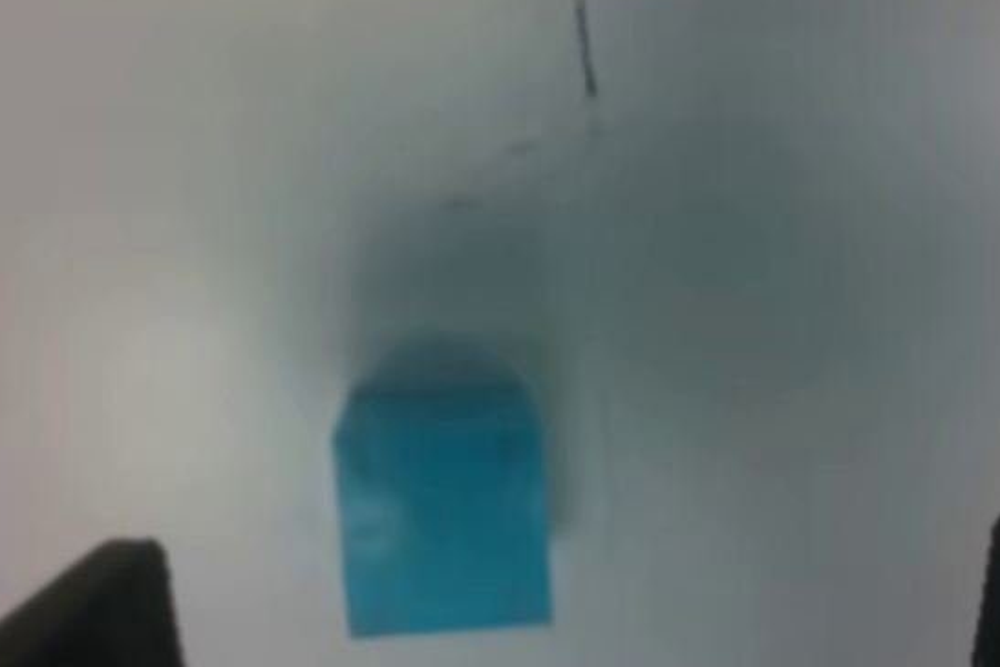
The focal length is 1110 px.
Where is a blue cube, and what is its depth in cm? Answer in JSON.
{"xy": [445, 503], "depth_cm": 21.3}
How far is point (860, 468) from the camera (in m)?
0.26
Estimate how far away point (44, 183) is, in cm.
23.6
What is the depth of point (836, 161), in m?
0.25
